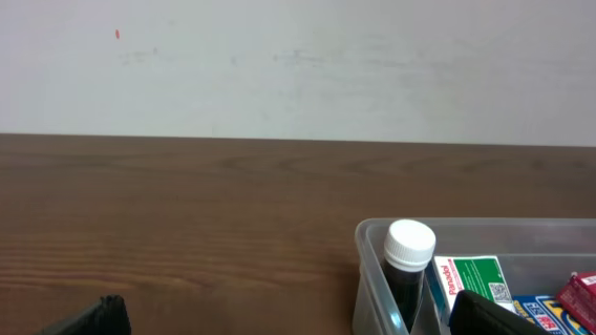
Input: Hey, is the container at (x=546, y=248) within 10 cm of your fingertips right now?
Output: No.
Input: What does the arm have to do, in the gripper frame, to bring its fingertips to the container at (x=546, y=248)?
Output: 21.5 cm right, 9.1 cm down, 15.5 cm forward.
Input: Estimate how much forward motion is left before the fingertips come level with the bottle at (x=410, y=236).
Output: 10.7 cm.
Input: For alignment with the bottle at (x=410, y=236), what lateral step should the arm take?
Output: 8.1 cm right.
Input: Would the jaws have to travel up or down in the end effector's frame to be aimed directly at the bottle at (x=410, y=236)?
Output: Down.
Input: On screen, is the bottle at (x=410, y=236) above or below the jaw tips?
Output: Above.
